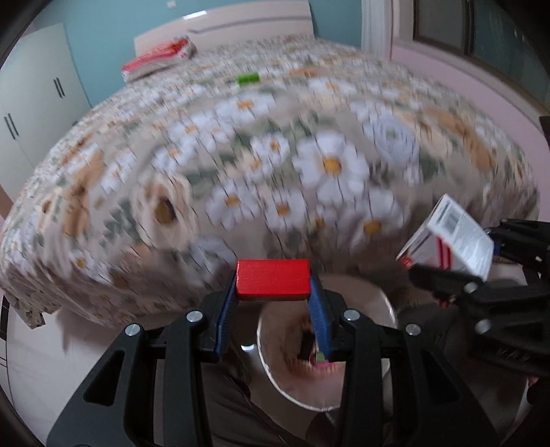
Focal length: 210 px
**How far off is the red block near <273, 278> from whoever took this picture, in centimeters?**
approx. 10.7 cm

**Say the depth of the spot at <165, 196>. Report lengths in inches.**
approx. 7.6 in

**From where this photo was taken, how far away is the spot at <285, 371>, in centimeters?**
approx. 42.1 cm

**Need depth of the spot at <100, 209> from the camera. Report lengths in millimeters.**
approx. 195 mm

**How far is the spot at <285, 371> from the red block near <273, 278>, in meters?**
approx. 0.452 m

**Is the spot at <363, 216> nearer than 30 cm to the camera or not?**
yes

